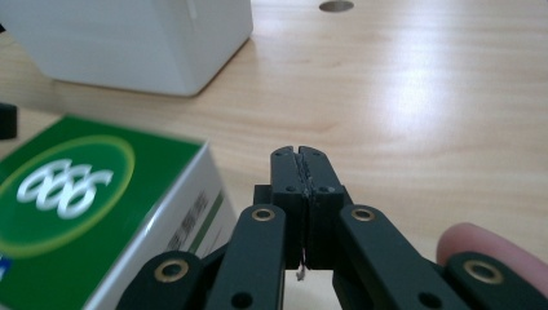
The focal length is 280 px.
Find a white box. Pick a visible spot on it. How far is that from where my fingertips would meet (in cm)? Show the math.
Where the fingertips would meet: at (295, 171), depth ≈ 11.2 cm
White box: at (131, 39), depth ≈ 23.5 cm
Ahead = object depth - fingertip depth = 23.5 - 11.2 = 12.3 cm
Right of the fingertips ≈ -12.8 cm
Down from the fingertips ≈ -10.4 cm
Straight-line distance = √(ahead² + right² + down²) = √(12.3² + (-12.8)² + (-10.4)²) = 20.6 cm
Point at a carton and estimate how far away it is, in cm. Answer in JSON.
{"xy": [83, 199], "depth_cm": 9.5}
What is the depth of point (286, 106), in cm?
24.0
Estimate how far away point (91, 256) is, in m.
0.08
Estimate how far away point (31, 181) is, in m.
0.10
